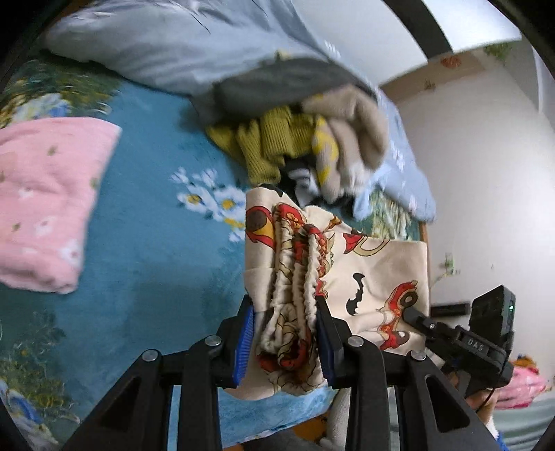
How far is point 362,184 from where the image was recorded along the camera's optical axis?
501 millimetres

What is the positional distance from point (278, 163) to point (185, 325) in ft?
1.179

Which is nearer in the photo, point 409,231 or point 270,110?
point 270,110

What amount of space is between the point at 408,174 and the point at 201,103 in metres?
0.982

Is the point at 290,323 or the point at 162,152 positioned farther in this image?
the point at 162,152

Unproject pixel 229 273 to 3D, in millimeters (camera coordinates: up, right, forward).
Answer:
(-61, -95, 402)

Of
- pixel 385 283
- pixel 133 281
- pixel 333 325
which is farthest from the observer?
pixel 133 281

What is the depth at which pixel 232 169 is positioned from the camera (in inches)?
16.95

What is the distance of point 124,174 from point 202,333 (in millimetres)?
328

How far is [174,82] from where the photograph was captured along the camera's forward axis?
340 millimetres

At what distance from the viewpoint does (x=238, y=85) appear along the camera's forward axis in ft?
1.090

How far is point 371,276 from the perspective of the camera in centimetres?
17.5

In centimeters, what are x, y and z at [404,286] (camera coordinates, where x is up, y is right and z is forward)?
(-4.0, 11.3, 16.6)

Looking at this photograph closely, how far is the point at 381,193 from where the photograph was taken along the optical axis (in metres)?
0.769

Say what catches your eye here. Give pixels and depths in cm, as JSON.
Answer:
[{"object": "blue flowered blanket", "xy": [149, 243], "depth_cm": 32.4}, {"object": "cream cartoon-print garment", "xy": [378, 274], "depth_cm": 17.5}]

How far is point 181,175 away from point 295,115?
0.855 ft

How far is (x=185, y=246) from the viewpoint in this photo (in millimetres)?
361

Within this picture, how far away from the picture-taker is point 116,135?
0.293m
